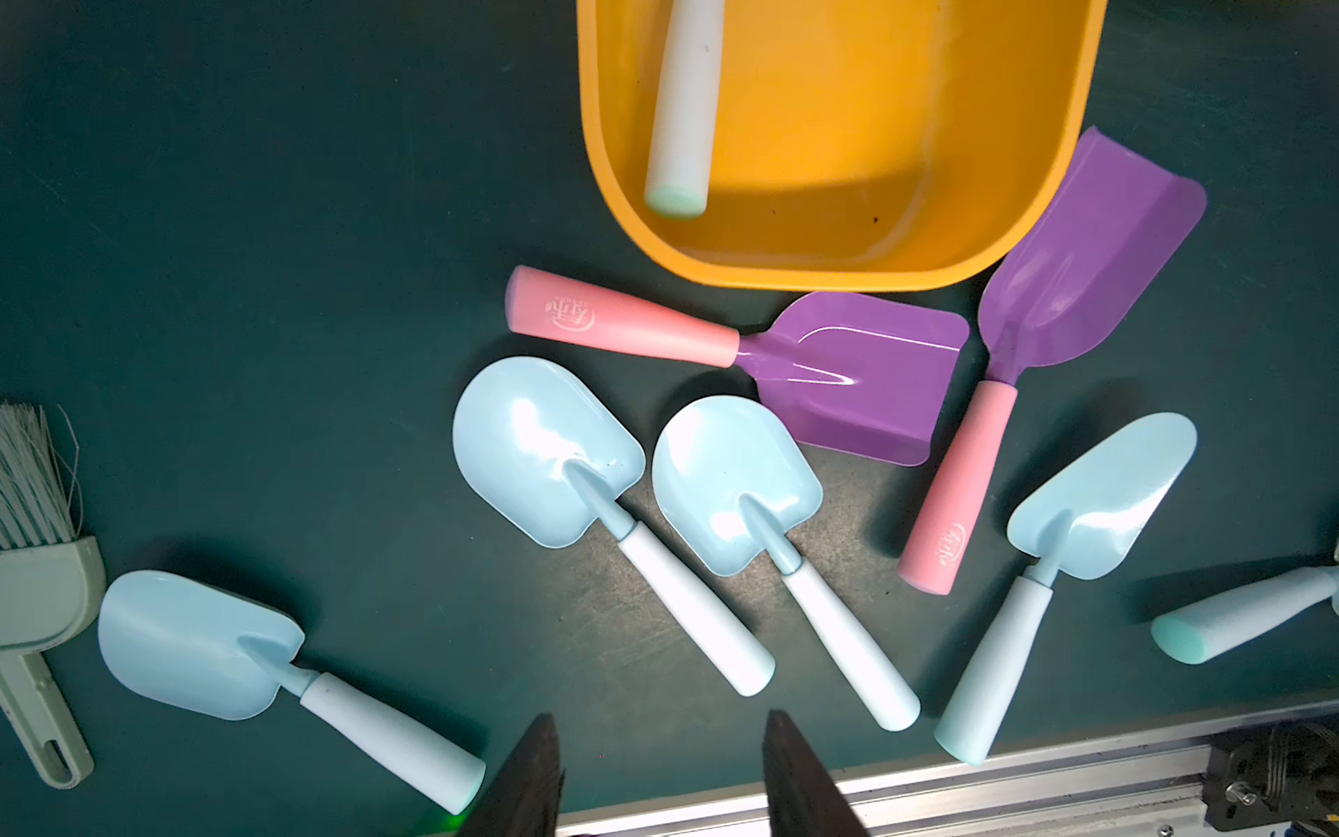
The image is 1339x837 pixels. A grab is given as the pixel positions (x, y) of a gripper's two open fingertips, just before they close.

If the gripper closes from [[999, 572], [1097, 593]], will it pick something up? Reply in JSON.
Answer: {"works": true}

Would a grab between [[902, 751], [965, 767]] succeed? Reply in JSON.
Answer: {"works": false, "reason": "misses"}

